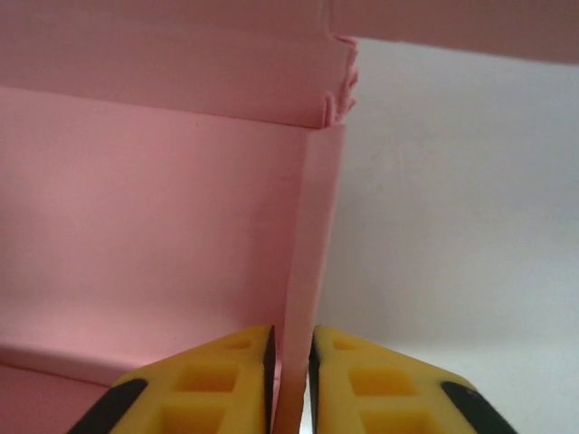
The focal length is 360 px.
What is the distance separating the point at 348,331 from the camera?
121 mm

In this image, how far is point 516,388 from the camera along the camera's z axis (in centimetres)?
11.6

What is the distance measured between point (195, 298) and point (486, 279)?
9.7 cm

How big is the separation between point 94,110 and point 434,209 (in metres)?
0.12

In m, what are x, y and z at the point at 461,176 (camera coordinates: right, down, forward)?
(0.059, -0.014, 0.119)

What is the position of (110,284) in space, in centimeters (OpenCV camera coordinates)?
(-6.1, 2.3, 12.1)

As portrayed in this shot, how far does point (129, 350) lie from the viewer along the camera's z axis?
0.12m

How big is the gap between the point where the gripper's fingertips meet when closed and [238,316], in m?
0.03

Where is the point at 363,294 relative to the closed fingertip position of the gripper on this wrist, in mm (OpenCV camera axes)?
(24, -7, 27)

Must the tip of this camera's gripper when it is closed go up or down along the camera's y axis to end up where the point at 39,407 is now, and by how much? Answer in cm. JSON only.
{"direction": "down", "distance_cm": 2.6}

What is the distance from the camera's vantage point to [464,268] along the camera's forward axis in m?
0.12

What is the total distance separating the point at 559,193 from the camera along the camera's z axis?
11.6 centimetres

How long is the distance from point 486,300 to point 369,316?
0.04m

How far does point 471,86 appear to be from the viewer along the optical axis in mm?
120

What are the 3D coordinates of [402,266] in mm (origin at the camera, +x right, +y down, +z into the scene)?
(39, 17, 120)

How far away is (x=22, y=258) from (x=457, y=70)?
0.16m

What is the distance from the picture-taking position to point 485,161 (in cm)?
11.9

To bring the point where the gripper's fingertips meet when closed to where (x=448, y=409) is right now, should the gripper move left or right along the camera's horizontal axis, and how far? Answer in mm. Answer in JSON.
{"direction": "right", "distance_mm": 24}

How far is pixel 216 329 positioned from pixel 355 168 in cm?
7.2

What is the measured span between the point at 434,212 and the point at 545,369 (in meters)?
0.06

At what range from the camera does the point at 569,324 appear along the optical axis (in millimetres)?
115

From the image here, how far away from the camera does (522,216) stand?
0.385 feet
